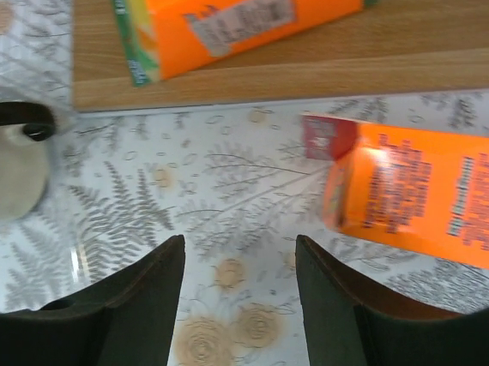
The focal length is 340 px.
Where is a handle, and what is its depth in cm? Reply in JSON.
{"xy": [37, 118], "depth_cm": 20.0}
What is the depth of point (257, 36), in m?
0.192
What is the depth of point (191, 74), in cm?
21.6
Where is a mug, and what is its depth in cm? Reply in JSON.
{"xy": [8, 164], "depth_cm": 20.9}
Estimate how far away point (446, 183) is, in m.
0.104
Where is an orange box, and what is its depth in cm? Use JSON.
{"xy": [427, 192], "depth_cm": 10.5}
